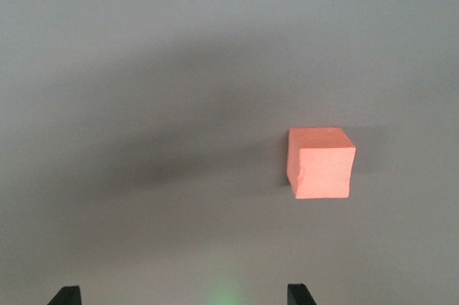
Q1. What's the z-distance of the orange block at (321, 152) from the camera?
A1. Around 36 cm.

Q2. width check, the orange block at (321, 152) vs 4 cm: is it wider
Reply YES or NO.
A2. YES.

